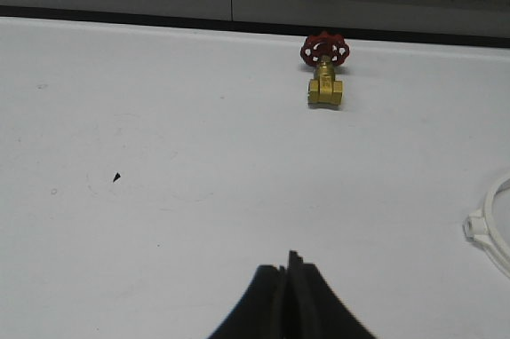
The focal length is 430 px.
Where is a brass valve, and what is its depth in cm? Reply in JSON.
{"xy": [324, 51], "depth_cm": 47.8}
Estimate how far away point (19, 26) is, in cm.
51.7
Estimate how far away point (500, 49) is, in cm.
53.9
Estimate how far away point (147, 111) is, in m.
0.44
